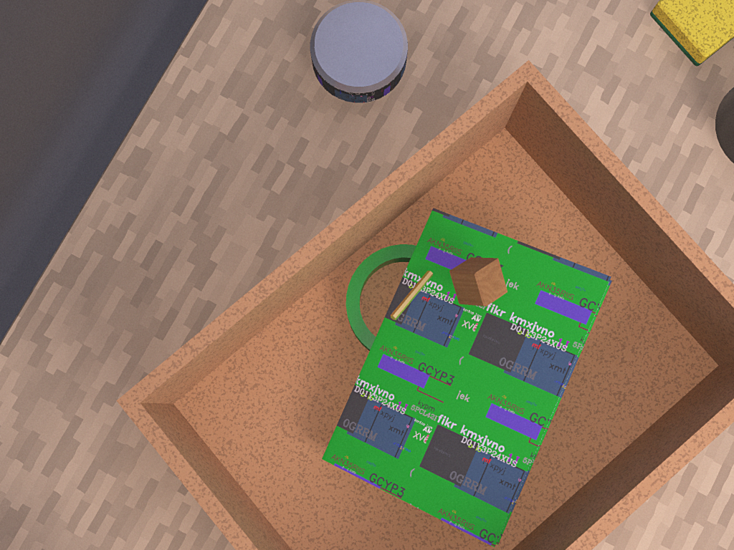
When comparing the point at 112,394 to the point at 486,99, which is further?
the point at 112,394

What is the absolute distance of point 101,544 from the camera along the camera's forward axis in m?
0.767

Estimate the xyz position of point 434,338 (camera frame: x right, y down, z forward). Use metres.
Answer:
(0.054, 0.051, 0.733)

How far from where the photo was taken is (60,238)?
89.5 cm

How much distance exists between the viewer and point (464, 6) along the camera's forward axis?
83.6 centimetres

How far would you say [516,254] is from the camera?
726 mm

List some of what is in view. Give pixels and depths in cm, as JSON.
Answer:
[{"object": "can", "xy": [358, 51], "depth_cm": 79.3}, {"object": "cube", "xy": [478, 281], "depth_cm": 68.7}]

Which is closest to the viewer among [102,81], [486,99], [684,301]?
[486,99]

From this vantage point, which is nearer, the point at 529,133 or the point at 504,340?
the point at 504,340

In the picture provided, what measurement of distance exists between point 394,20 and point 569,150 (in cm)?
19.6

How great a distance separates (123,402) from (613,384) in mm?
404

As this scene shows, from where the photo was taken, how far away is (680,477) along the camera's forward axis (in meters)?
0.775

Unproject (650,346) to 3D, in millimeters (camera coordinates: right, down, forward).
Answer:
(243, 61, 788)

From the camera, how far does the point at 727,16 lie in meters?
0.808

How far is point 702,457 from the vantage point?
77.7cm

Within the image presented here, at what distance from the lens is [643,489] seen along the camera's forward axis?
65.6 cm

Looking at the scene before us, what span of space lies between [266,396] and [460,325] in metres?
0.180

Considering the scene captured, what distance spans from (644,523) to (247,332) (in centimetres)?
36.8
